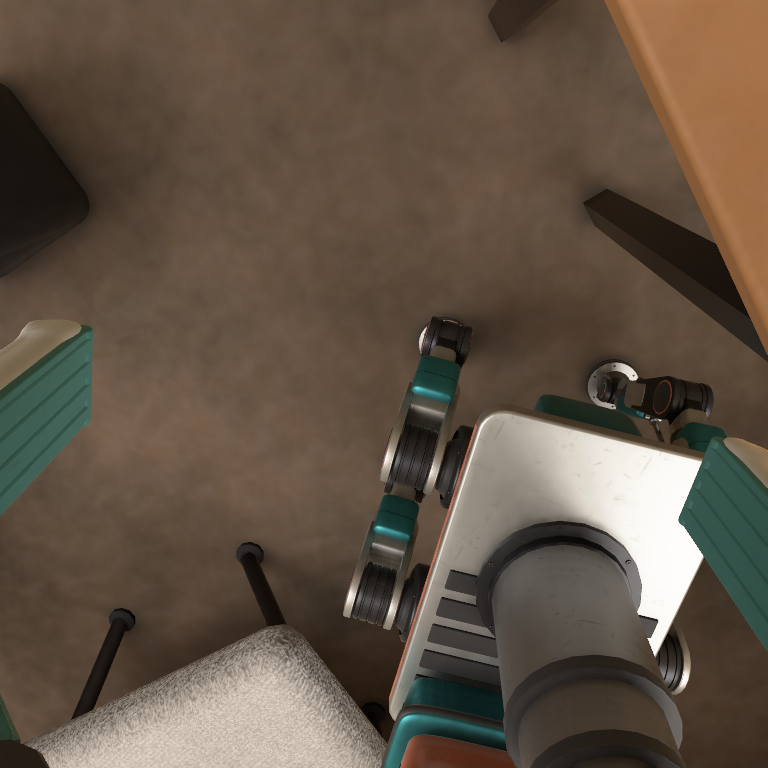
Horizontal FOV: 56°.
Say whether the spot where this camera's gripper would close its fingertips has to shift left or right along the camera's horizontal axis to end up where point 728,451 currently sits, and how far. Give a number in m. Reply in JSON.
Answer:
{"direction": "right", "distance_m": 0.074}

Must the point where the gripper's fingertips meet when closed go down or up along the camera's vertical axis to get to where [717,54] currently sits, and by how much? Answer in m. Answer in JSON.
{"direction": "up", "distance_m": 0.219}

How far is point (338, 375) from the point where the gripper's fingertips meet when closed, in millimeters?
1227

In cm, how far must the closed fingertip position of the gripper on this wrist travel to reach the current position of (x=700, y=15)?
41.7

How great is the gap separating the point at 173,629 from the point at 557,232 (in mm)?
1198

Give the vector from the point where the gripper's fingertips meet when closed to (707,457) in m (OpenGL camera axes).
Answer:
(0.072, -0.007, 0.002)

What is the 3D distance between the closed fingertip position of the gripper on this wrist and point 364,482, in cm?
131.9

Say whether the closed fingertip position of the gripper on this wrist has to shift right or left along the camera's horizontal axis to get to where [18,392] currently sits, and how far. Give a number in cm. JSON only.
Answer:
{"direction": "left", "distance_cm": 7.1}

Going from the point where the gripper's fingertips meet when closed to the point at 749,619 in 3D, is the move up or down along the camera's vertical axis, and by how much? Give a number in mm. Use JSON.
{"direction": "down", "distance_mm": 38}

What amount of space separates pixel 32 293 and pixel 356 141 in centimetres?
68.1

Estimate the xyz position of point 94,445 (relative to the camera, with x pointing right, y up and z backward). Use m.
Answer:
(-0.595, -0.126, -1.488)

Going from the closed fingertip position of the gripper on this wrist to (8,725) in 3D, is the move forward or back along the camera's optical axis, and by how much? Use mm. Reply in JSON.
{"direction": "back", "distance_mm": 102}

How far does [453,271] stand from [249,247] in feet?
1.223

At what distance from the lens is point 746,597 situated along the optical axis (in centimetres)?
14.7

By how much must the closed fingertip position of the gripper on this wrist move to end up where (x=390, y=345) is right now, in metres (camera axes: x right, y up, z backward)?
(0.008, 0.083, -1.194)

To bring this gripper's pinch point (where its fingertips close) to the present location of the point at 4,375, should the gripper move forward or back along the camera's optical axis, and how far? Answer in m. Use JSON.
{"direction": "back", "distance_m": 0.040}

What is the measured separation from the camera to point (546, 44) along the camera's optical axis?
1.164 m

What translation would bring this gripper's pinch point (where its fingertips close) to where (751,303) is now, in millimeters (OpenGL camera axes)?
(263, 69, -354)

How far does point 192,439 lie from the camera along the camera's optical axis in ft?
4.814

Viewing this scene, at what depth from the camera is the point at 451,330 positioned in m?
1.054
